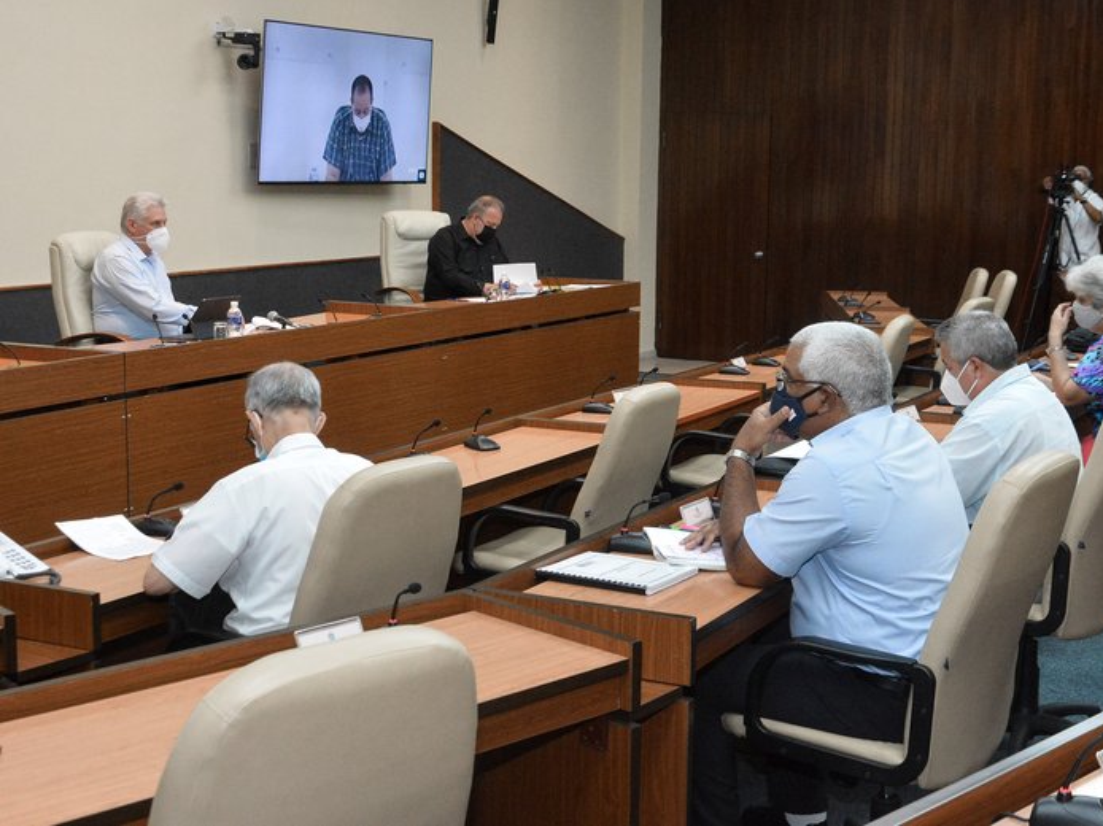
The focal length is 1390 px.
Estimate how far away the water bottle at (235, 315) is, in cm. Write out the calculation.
Opposite edges: (234, 299), (238, 336)
True size across the line of sight ≈ 14.7 cm
Size in the image = sqrt((238 - 234)^2 + (336 - 299)^2) = 37 px
Distance = focal length * true size / size in the image = 1390 * 14.7 / 37 = 552.2 cm
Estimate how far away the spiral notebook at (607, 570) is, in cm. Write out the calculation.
Opposite edges: (535, 575), (698, 570)
True size across the line of sight ≈ 35.4 cm
Size in the image = sqrt((698 - 535)^2 + (575 - 570)^2) = 163 px
Distance = focal length * true size / size in the image = 1390 * 35.4 / 163 = 301.9 cm
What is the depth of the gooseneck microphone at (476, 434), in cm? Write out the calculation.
Opposite edges: (486, 407), (486, 452)
True size across the line of sight ≈ 14.9 cm
Size in the image = 452 - 407 = 45 px
Distance = focal length * true size / size in the image = 1390 * 14.9 / 45 = 460.2 cm
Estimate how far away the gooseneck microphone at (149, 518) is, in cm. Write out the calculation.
Opposite edges: (184, 483), (144, 534)
True size across the line of sight ≈ 16.6 cm
Size in the image = sqrt((184 - 144)^2 + (534 - 483)^2) = 65 px
Distance = focal length * true size / size in the image = 1390 * 16.6 / 65 = 355.0 cm
